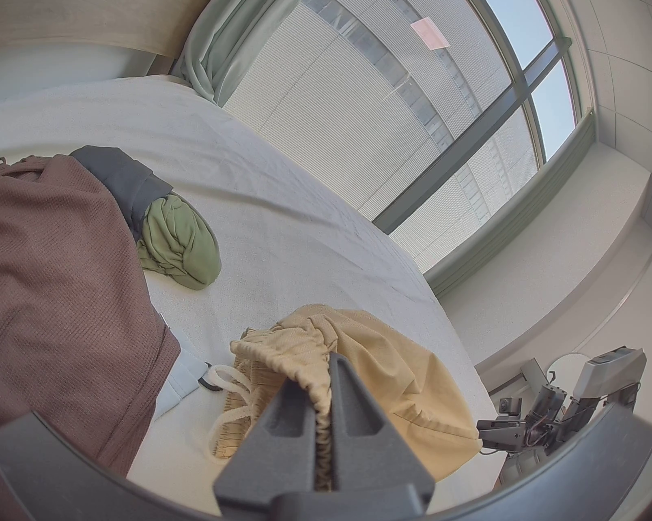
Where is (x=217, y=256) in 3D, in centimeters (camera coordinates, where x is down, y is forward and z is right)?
(-0.3, 25.4, -14.1)

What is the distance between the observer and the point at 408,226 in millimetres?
1541

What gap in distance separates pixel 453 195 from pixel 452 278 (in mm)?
825

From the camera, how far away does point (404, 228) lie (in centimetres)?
154.4

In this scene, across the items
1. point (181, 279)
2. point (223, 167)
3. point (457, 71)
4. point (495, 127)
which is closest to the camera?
point (181, 279)

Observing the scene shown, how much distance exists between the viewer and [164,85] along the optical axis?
48.9cm

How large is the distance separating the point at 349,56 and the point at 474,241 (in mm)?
1684

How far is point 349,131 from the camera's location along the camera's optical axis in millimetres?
1114

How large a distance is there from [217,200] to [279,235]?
147mm

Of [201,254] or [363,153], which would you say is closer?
[201,254]

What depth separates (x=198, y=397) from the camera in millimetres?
160

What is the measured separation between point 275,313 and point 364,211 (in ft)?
4.412

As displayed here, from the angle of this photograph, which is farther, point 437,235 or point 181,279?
point 437,235

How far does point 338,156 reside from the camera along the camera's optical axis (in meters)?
1.211

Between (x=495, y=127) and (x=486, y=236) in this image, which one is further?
(x=486, y=236)

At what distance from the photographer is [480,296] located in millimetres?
1743

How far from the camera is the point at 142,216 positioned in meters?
0.184

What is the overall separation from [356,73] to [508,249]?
79.31 inches

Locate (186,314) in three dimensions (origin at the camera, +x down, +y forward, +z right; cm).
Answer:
(6.3, 20.8, -15.7)

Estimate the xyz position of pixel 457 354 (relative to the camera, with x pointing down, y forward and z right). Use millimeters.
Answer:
(439, 841, 608)

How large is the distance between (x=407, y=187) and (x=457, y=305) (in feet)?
4.214

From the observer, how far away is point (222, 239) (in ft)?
1.038

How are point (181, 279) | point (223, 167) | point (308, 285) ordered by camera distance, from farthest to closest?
point (223, 167) > point (308, 285) > point (181, 279)
